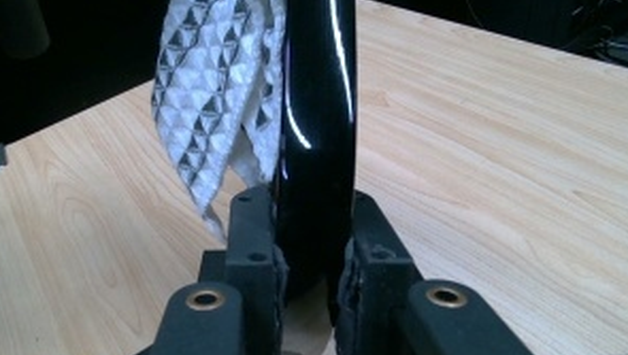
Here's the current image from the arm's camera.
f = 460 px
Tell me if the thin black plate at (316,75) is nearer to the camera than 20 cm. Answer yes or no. Yes
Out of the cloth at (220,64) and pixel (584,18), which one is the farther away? Pixel (584,18)
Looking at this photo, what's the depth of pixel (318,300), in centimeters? Roughly 9.0 cm
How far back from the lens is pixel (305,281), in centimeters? Roughly 8.8 cm
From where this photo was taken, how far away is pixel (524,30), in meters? Roughly 1.530 m
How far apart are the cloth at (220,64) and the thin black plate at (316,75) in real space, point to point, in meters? Roughly 0.113 m
